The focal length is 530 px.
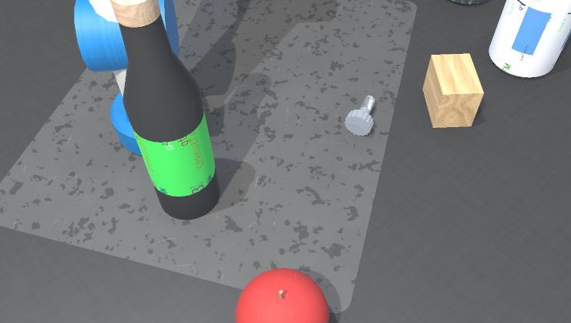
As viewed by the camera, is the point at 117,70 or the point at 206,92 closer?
the point at 117,70

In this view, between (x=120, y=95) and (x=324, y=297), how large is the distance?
1.024 ft

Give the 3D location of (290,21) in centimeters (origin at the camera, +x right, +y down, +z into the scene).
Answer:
(0.7, -18.1, 69.4)

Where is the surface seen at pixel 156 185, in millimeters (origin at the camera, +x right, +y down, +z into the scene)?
(-116, 21, 478)

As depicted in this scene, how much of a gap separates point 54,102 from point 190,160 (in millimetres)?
256

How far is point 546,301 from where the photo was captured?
452 mm

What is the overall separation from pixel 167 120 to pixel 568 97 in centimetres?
45.7

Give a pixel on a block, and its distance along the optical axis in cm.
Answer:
(452,90), 53.8 cm

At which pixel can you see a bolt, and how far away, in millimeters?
(361, 118), 549 millimeters

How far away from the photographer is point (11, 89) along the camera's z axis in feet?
2.052

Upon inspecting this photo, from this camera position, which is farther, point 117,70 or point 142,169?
point 142,169

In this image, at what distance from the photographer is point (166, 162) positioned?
43.9 cm

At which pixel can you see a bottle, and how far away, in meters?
(164, 108), 0.396 meters

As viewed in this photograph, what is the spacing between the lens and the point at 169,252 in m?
0.488

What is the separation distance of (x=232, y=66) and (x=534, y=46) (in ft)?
1.121

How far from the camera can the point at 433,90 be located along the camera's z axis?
56.9 centimetres

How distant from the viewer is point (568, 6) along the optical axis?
1.766 ft

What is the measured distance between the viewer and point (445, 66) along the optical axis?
56.0 centimetres

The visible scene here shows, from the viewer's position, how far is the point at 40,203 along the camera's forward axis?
20.67 inches
